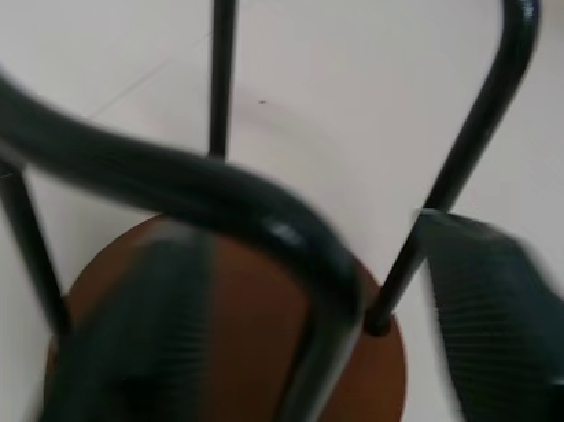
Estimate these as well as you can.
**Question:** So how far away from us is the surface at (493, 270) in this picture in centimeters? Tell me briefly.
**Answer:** 7.4 centimetres or so.

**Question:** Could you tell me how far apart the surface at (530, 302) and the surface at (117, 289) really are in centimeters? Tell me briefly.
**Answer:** Just about 5.3 centimetres.

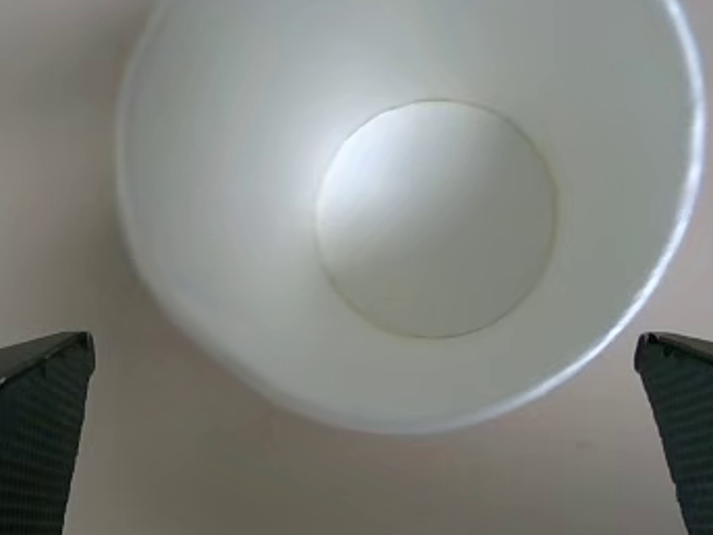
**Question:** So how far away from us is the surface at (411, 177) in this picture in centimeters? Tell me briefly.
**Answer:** 19.6 centimetres or so.

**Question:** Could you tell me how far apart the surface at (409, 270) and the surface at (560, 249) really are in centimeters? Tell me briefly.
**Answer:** Just about 3.4 centimetres.

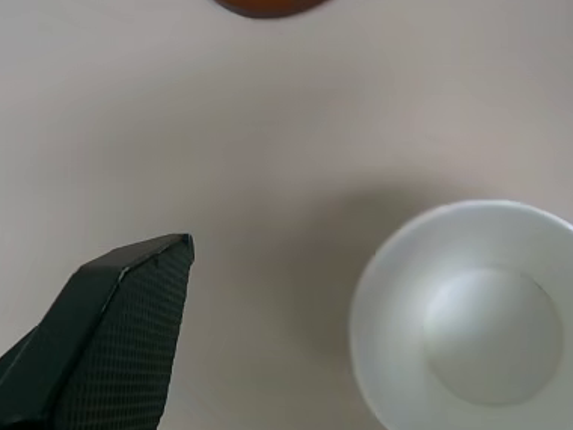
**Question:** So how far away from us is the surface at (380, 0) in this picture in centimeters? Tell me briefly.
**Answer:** 27.3 centimetres or so.

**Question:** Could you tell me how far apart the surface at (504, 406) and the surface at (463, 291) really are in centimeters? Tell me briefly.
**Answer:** Just about 4.7 centimetres.

